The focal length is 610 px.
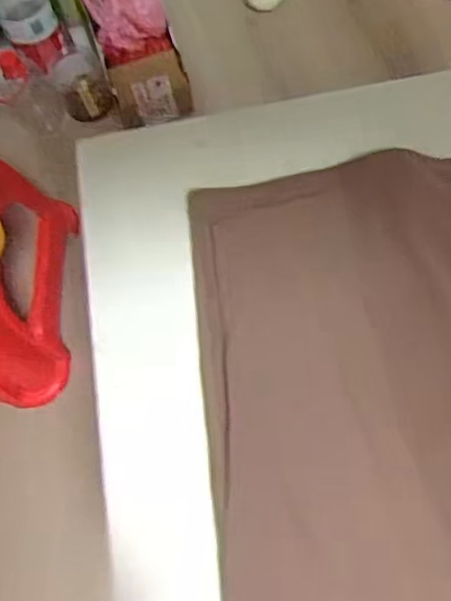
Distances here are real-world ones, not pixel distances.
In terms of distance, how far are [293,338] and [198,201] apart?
0.395ft

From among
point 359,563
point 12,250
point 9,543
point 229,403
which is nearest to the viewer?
point 359,563

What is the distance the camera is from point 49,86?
95.7cm

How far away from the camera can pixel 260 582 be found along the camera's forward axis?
360mm

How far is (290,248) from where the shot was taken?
42.7 cm

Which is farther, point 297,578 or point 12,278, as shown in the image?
point 12,278

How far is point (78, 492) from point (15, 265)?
505mm

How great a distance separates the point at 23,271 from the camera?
782 millimetres

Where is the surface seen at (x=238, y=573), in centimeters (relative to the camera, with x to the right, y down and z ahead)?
(0.8, 15.4, 36.4)

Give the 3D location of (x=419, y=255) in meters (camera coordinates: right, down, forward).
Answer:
(0.137, -0.033, 0.419)

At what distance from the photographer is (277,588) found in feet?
1.174

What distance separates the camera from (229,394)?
39.9 cm

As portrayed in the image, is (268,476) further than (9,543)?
No

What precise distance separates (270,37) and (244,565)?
1006 millimetres

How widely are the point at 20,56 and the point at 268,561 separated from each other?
0.831 metres

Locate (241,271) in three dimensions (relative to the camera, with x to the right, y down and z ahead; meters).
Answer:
(0.012, -0.021, 0.426)

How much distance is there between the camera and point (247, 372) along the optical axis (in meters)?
0.402

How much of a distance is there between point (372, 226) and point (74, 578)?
0.873m

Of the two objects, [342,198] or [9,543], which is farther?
[9,543]

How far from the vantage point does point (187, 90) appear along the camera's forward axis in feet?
3.114

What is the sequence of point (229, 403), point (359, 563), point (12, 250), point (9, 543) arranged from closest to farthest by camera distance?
point (359, 563) < point (229, 403) < point (12, 250) < point (9, 543)

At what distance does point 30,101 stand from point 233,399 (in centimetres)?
76.3

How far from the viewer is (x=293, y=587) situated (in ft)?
1.172
